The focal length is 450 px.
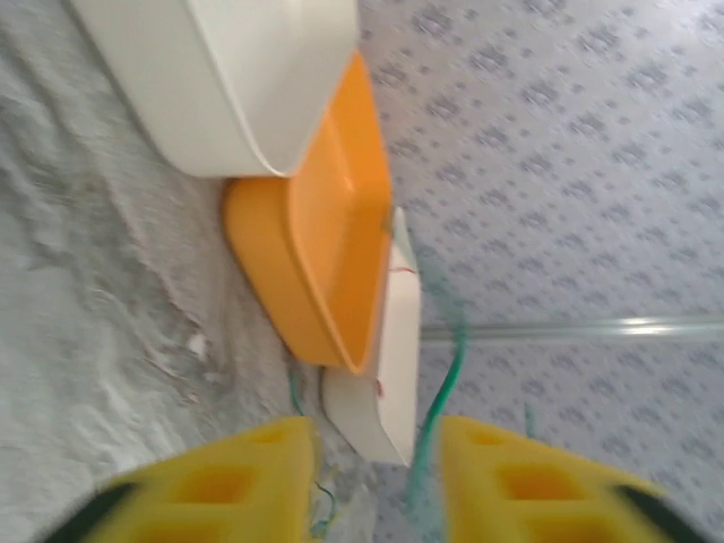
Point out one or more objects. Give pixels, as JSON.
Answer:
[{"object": "green cable", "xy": [444, 393]}]

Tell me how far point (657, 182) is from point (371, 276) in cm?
47.2

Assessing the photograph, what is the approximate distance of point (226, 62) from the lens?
369 millimetres

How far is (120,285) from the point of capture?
0.256m

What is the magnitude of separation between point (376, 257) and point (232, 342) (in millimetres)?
279

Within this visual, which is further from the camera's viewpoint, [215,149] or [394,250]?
[394,250]

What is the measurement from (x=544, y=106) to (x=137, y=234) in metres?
0.548

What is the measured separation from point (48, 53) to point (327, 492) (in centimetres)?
51.7

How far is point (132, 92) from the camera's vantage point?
0.251 m

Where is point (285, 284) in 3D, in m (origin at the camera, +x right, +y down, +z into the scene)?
(-0.067, 0.010, 0.366)

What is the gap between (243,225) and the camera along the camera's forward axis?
343 mm

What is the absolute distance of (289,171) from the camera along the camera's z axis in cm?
30.6

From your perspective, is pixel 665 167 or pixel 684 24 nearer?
pixel 684 24

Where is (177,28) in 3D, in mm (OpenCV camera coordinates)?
(-95, -121, 218)

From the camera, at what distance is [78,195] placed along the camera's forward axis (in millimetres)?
232

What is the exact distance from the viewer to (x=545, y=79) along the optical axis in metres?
0.576

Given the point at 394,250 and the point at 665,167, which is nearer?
the point at 665,167

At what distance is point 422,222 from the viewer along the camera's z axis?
0.793 m
